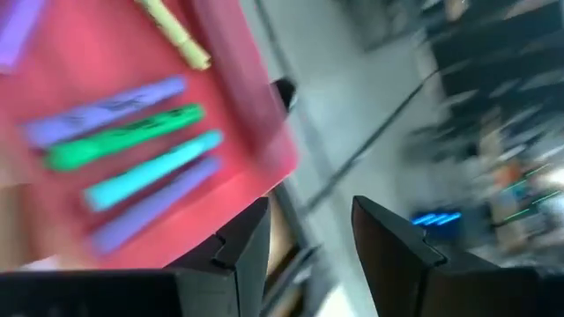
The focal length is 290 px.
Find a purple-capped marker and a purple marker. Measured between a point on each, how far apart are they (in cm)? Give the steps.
Purple-capped marker: at (20, 17), depth ≈ 17.1 cm
Purple marker: at (49, 130), depth ≈ 17.2 cm
Gap in the image plane ≈ 7.0 cm
Depth gap = 17.2 - 17.1 = 0.1 cm
Distance = √(gap in the image plane² + depth gap²) = √(7.0² + 0.1²) = 7.0 cm
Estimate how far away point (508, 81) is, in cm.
280.2
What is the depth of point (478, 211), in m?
2.823
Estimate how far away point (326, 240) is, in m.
1.751
